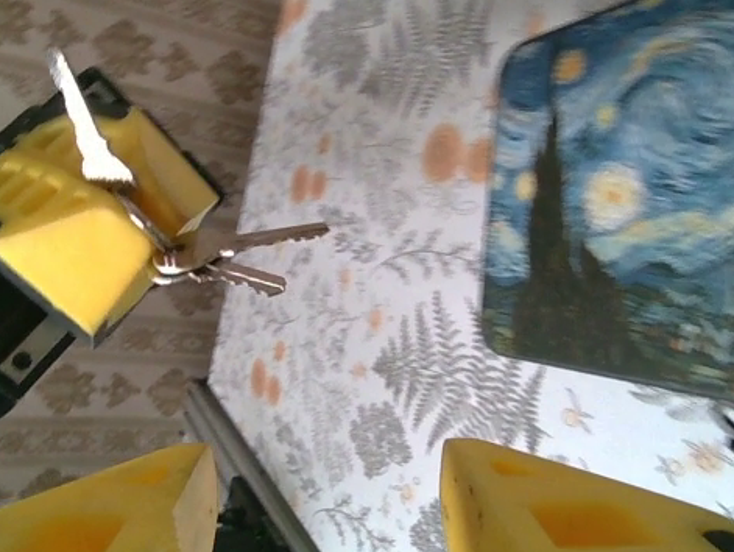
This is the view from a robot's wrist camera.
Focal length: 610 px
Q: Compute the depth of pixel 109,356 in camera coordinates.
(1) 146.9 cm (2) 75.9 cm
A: 2
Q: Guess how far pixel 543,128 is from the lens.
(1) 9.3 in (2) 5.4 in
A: 1
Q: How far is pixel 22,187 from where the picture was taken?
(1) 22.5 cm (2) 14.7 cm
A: 2
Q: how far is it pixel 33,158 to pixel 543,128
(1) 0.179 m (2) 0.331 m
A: 1
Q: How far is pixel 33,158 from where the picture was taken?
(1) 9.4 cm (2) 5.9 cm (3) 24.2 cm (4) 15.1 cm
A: 4
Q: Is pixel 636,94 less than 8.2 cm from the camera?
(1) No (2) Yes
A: 1
